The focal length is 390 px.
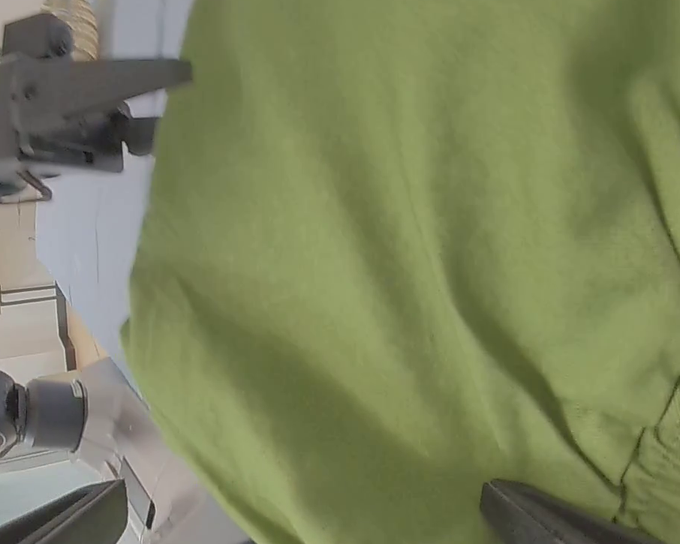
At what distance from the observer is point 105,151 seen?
0.601ft

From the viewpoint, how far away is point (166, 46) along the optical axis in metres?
0.299

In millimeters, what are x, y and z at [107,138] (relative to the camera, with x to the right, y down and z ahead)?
(-123, -75, 183)

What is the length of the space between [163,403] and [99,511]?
7.5cm

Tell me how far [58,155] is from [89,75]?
0.175 feet

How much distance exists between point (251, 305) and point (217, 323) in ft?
0.054

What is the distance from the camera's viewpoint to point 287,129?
0.129m

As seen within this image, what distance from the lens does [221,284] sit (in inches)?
6.14

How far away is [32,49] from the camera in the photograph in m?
0.158

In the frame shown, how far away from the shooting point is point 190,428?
131 mm

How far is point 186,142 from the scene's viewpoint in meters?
0.161

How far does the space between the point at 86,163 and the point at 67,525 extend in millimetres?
181

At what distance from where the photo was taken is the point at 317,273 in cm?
13.0

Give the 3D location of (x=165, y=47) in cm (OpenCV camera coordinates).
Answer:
(-15.0, -20.3, 29.9)

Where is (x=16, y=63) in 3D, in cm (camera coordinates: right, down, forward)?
(-13.5, -9.3, 12.1)

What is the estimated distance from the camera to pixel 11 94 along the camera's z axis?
12.4cm

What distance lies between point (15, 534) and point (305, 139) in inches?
5.07
